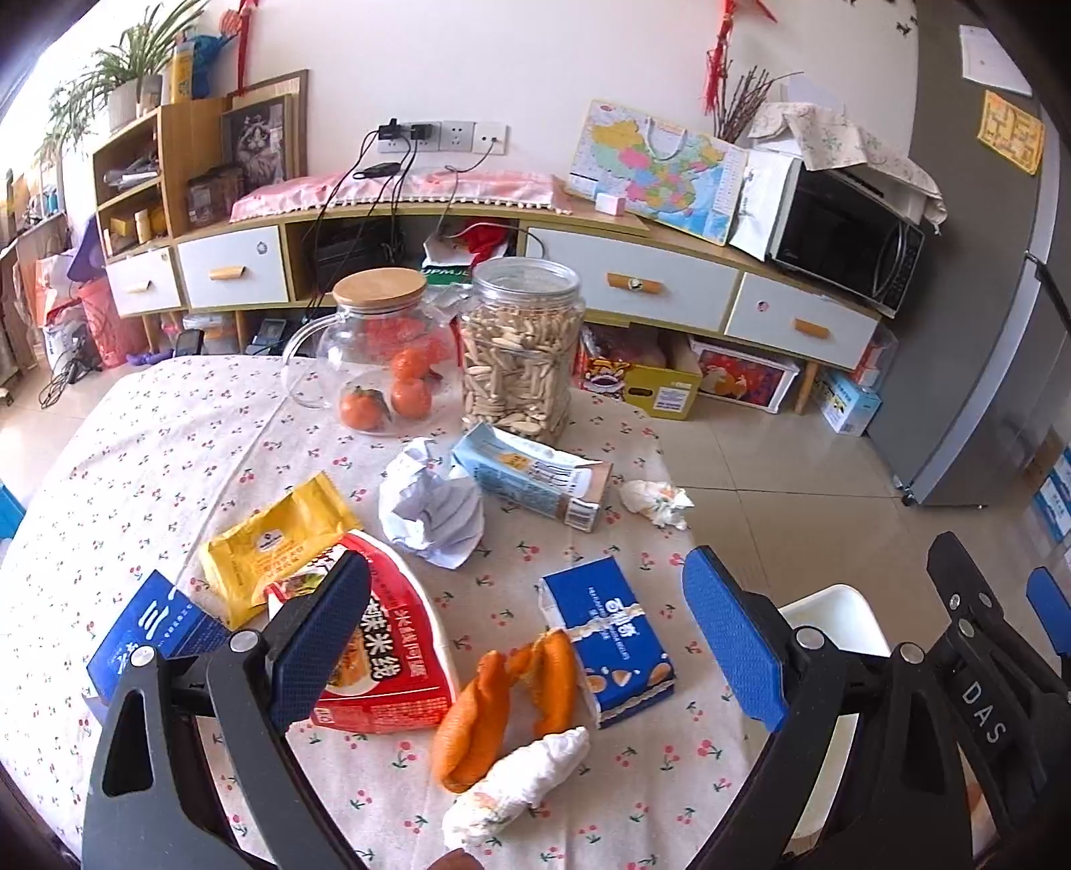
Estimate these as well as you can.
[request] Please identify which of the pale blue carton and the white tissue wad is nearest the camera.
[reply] white tissue wad
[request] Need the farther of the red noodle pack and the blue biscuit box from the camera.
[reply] blue biscuit box
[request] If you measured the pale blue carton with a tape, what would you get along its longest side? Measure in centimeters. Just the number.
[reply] 11.7
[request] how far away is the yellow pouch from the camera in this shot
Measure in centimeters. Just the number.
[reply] 26.2
